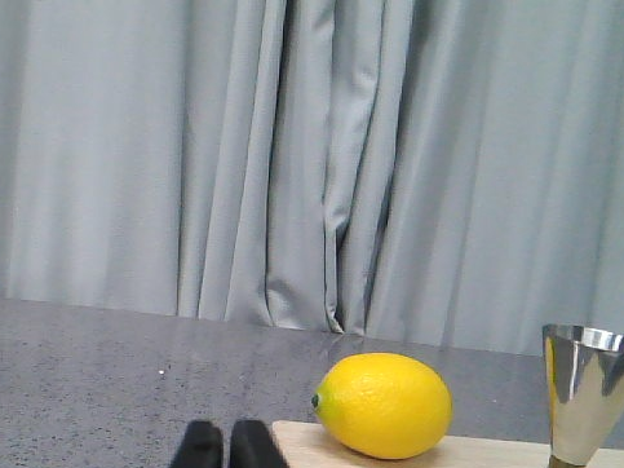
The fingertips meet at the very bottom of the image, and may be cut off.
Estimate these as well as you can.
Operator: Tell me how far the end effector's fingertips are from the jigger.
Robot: Roughly 9.5 inches.
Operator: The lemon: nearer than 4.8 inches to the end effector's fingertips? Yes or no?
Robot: No.
